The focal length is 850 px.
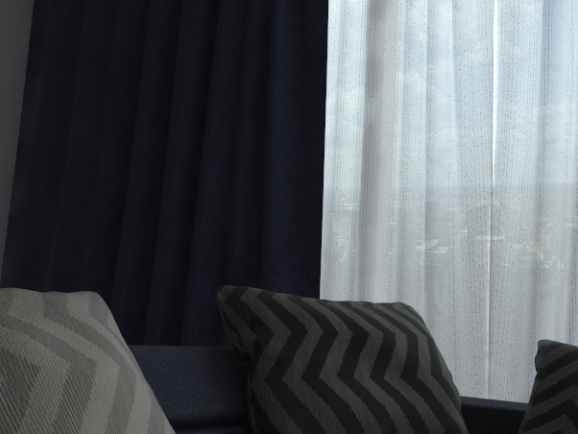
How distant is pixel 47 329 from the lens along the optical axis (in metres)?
1.18

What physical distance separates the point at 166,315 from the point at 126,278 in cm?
24

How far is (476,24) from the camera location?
2.90 m

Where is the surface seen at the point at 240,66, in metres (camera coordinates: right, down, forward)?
(-0.19, -0.59, 3.30)

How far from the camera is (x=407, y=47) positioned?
2999 mm

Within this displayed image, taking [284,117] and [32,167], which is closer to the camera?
[284,117]

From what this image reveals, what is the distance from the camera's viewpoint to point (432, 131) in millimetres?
2880

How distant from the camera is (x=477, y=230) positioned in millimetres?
2797

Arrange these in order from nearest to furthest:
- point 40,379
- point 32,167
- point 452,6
1. point 40,379
2. point 452,6
3. point 32,167

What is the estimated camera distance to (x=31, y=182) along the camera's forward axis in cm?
377

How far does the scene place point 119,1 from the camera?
364cm

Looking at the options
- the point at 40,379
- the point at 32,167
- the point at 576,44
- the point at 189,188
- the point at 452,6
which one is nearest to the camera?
the point at 40,379

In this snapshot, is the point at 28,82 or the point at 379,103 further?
the point at 28,82

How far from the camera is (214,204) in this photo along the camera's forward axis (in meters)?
3.26

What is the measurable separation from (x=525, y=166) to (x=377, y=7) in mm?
798

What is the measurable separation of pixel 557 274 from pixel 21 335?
6.40 feet

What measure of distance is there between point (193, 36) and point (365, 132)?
0.88 meters

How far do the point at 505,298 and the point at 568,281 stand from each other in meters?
0.21

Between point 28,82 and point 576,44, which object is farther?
point 28,82

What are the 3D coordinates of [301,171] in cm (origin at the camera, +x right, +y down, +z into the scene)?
(5, -17, 311)

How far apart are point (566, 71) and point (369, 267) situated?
0.92 m

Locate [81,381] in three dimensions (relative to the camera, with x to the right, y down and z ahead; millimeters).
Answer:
(-277, 219, 1141)

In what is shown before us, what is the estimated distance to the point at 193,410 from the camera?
1.71 m
